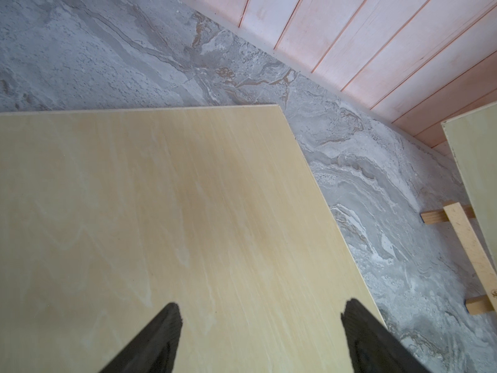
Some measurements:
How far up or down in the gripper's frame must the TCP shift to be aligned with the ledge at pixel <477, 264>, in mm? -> It's 141 millimeters down in the gripper's frame.
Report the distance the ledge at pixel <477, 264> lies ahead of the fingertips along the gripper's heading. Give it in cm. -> That'd be 16.5 centimeters.
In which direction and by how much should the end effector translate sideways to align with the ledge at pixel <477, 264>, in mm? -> 315 millimeters to the right or so.
